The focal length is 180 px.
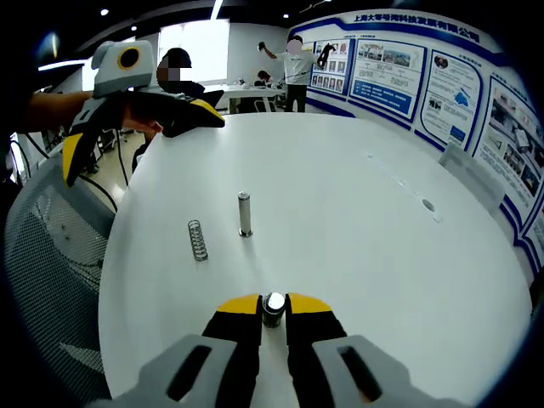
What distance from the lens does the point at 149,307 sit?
127 millimetres

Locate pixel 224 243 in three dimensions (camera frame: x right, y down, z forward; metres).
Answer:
(-0.058, 0.038, 0.198)

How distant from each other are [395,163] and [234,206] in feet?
1.59

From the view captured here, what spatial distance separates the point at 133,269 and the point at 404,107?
2.54m

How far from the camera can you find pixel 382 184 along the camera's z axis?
12.99 inches

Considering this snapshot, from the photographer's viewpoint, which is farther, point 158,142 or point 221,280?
point 158,142

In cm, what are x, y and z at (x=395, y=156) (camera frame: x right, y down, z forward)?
(40.5, -17.9, 48.6)

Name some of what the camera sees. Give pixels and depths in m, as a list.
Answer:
- short silver metal pin (274, 307): 0.107 m

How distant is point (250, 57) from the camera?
3211mm

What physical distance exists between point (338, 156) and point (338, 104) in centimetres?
286.8

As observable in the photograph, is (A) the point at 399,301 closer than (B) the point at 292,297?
No

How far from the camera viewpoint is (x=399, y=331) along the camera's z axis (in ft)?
0.40

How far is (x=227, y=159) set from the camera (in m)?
0.35

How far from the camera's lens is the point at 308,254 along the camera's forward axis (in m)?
0.20

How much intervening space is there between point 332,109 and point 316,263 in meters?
3.29

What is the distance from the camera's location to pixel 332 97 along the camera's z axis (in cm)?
261.0

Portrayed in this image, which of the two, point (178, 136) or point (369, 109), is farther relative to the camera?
point (369, 109)

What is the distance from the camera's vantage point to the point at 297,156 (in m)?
0.38
